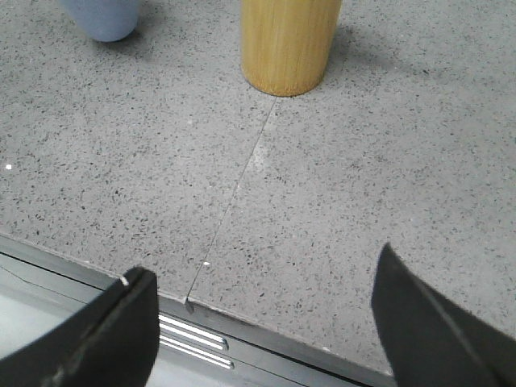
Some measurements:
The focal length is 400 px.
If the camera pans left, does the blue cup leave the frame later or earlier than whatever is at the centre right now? Later.
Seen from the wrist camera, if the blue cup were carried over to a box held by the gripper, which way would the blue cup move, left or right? Right.
